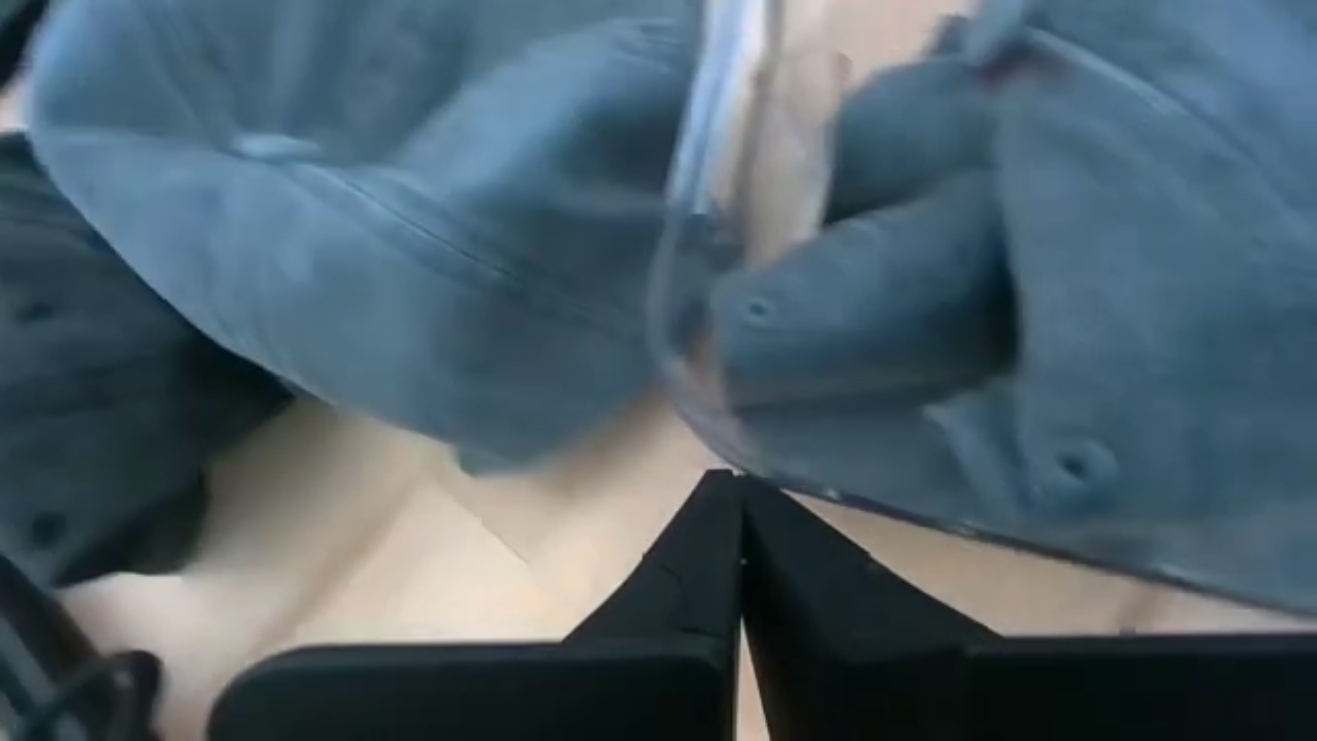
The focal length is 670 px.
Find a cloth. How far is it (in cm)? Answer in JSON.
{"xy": [367, 171], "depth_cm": 14.1}
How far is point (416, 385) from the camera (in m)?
0.150
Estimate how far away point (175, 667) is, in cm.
22.2
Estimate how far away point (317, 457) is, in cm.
23.5
